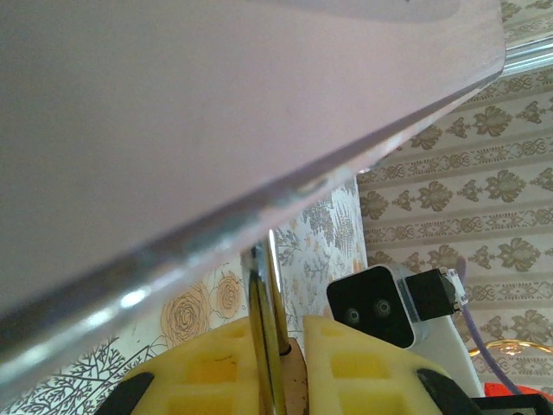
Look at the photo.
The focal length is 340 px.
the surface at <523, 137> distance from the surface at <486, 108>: 9 cm
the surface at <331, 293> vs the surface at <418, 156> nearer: The surface at <331, 293>
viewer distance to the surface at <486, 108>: 72 cm
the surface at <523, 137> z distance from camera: 69 cm
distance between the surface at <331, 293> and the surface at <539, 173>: 70 cm
